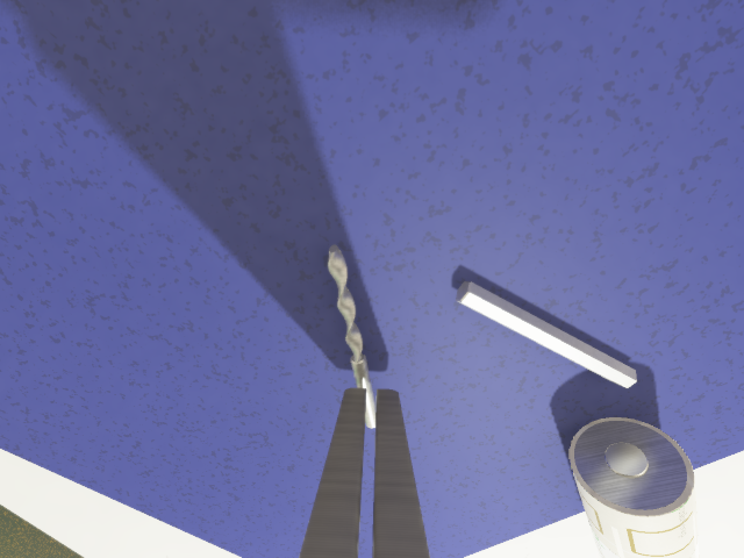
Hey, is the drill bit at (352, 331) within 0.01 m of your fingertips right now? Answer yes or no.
no
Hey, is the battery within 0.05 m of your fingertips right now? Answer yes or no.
no
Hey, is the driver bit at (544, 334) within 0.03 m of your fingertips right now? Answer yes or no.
no
